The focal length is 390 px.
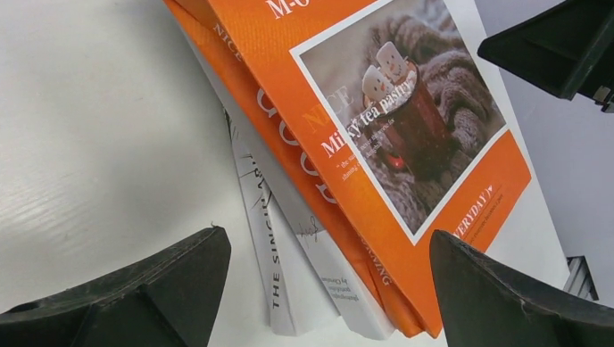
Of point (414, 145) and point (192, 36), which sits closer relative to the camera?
point (192, 36)

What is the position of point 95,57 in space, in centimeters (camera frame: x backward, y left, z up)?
(-25.0, 12.8, 7.0)

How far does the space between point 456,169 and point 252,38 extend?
16.1 cm

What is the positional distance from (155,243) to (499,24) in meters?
0.578

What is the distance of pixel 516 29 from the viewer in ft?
0.860

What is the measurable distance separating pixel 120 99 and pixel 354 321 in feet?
0.687

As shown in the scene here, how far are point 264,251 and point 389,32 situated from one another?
171 mm

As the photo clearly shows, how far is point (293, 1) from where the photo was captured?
213 mm

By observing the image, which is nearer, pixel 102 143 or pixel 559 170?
pixel 102 143

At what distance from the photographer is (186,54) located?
284mm

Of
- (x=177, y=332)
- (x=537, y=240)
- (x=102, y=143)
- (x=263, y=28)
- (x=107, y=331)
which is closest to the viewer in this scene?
(x=107, y=331)

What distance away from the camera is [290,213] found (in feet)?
0.816

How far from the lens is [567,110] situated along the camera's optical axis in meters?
0.561

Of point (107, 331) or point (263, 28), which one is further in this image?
point (263, 28)

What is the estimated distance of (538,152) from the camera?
0.616 m

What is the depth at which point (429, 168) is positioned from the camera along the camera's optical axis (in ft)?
0.819

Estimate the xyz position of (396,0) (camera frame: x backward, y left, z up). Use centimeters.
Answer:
(-25.8, -6.0, 11.5)

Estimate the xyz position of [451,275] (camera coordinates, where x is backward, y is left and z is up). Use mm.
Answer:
(-115, -45, -32)

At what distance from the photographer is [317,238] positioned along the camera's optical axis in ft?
0.783

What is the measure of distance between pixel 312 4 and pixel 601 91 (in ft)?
0.645

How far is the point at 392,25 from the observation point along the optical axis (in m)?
0.252

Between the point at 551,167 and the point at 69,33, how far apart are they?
2.170 ft

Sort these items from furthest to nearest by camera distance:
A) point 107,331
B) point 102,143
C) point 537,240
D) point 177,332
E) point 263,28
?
1. point 537,240
2. point 102,143
3. point 263,28
4. point 177,332
5. point 107,331
